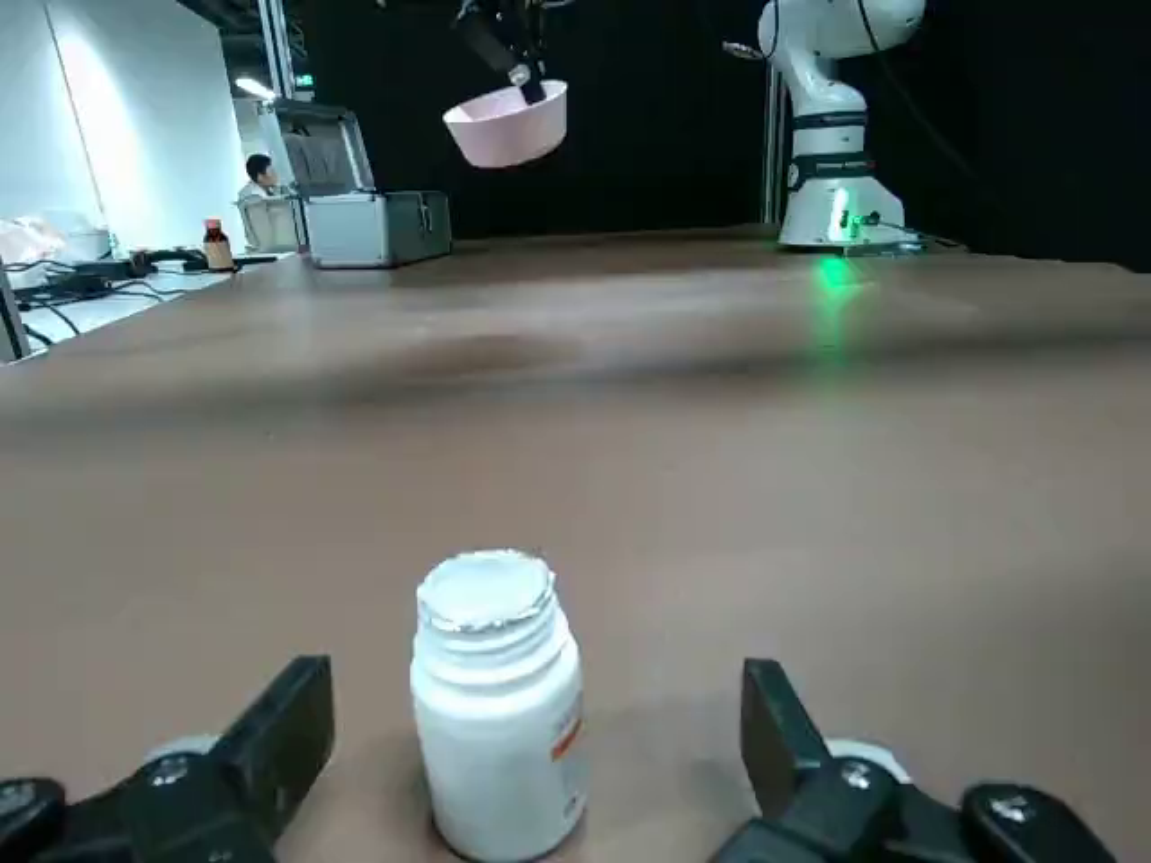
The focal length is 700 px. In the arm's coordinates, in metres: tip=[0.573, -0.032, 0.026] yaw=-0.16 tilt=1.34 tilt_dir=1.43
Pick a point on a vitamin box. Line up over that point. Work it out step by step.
Vitamin box: at (499, 698)
Where the gripper would land: (541, 667)
Error right in the picture ≈ -0.005 m
Error up in the picture ≈ -0.025 m
Picture right, in the arm's axes = (cos(yaw), sin(yaw)) = (cos(-0.16), sin(-0.16)) = (0.987, -0.159)
Picture up, in the arm's axes = (-sin(yaw), cos(yaw)) = (0.159, 0.987)
Move = error right × picture right + error up × picture up = -0.005 × (0.987, -0.159) + (-0.025) × (0.159, 0.987) = (-0.009, -0.024) m
Goal = tip + move = (0.573, -0.032) + (-0.009, -0.024) = (0.564, -0.056) m
Length of the move = √((-0.009)² + (-0.024)²) = 0.026 m
Lined up before moving (within 0.02 m)? 0.026 ≥ 0.02, so no
